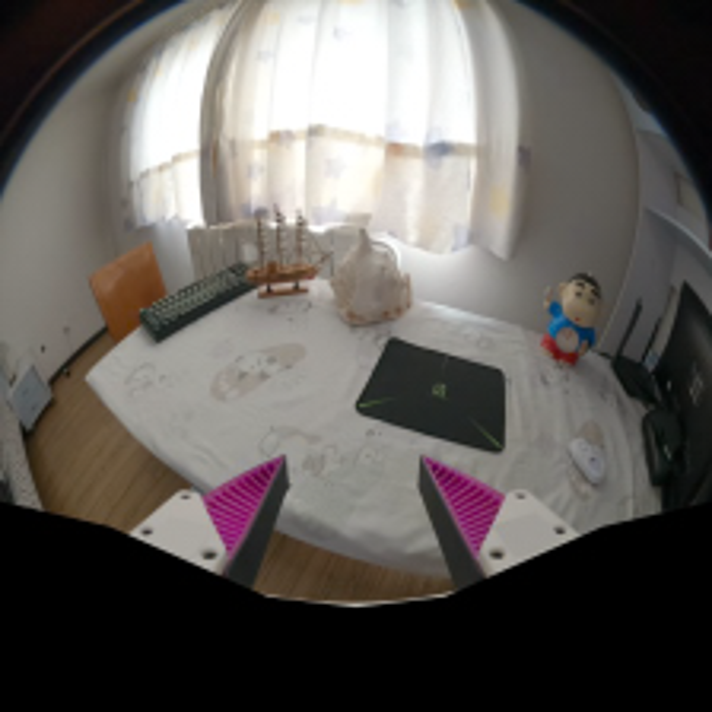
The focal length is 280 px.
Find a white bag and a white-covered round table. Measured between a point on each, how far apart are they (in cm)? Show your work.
White bag: pixel (370, 281), depth: about 56.8 cm
White-covered round table: pixel (287, 398), depth: about 44.0 cm
Gap across the image: about 26.6 cm
Depth gap = 56.8 - 44.0 = 12.8 cm
Distance = sqrt(gap across the image^2 + depth gap^2) = sqrt(26.6^2 + 12.8^2) = 29.5 cm
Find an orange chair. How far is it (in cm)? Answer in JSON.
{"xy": [128, 294], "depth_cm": 78.5}
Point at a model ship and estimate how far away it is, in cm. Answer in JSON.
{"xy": [287, 255], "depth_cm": 65.1}
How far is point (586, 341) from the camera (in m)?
0.48
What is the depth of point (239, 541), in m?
0.07
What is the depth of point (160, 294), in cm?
93.1
